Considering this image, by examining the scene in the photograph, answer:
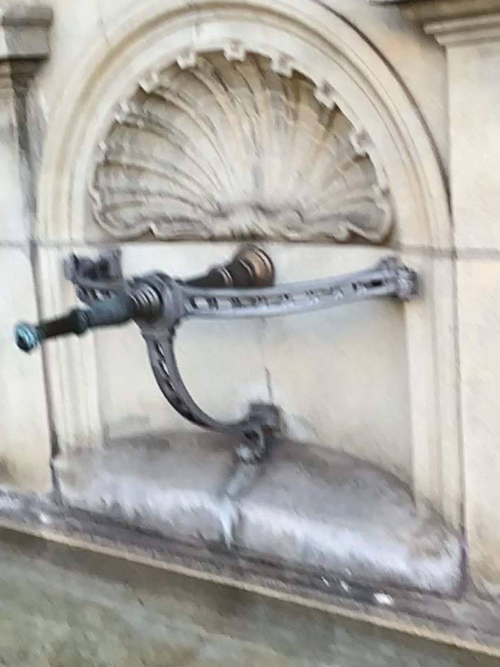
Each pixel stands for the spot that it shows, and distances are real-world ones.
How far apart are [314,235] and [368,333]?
0.20 m

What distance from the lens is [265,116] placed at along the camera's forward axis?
79.4 inches

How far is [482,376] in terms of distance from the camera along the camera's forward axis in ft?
5.75

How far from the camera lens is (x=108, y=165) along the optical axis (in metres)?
2.20

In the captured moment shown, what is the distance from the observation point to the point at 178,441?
221cm

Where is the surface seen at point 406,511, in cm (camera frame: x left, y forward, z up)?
(-26, 192, -29)

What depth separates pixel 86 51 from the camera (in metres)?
2.11

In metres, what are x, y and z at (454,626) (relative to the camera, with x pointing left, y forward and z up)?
(-0.32, 1.86, -0.46)

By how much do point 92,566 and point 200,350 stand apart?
1.75 ft

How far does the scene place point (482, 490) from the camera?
1791mm

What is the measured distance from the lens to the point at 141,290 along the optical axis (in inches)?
74.5

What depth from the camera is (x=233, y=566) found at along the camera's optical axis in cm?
212

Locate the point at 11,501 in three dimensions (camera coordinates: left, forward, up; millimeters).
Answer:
(515, 2449, -362)

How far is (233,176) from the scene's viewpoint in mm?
2111
